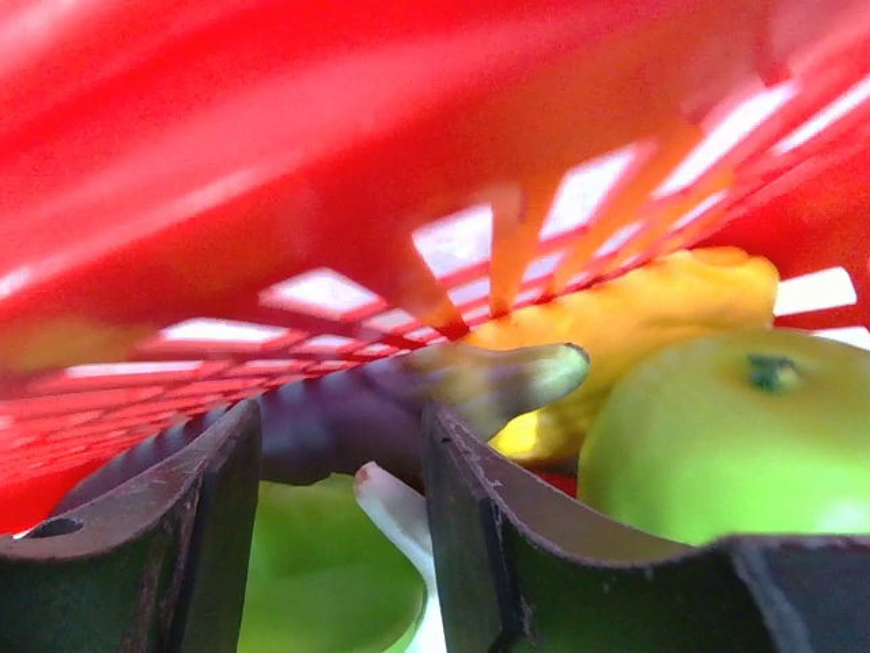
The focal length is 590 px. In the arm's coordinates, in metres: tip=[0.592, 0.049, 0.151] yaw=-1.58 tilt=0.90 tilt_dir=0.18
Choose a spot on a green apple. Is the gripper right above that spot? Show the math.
Green apple: pixel (759, 434)
Where the gripper would land: (349, 407)
Error right in the picture ≈ 0.083 m
Error up in the picture ≈ 0.003 m
Picture right, in the arm's axes = (cos(yaw), sin(yaw)) = (cos(-1.58), sin(-1.58)) = (-0.009, -1.000)
Picture up, in the arm's axes = (-sin(yaw), cos(yaw)) = (1.000, -0.009)
Move = error right × picture right + error up × picture up = 0.083 × (-0.009, -1.000) + 0.003 × (1.000, -0.009) = (0.002, -0.083) m
Goal = tip + move = (0.592, 0.049) + (0.002, -0.083) = (0.594, -0.034) m
Length of the move = √(0.002² + (-0.083)²) = 0.083 m
Lined up (within 0.02 m)? 0.083 ≥ 0.02, so no
